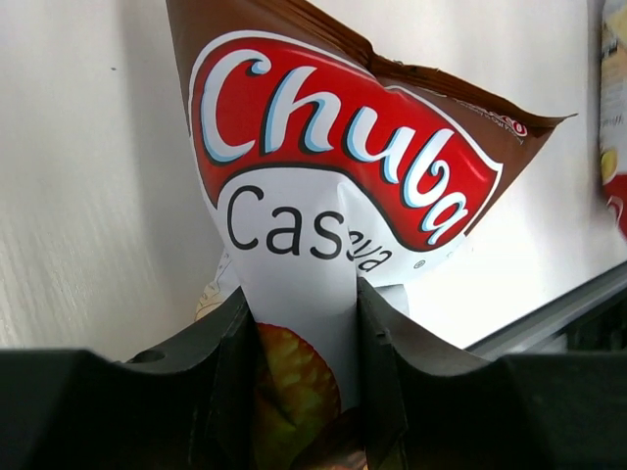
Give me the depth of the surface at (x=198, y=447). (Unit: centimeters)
6.7 cm
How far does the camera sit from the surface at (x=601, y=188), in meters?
0.389 m
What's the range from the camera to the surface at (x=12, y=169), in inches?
6.5 in
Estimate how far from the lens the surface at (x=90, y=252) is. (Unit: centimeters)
18.2 cm
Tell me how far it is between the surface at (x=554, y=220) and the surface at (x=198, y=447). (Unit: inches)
15.1 in
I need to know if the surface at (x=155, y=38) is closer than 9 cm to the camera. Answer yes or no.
No
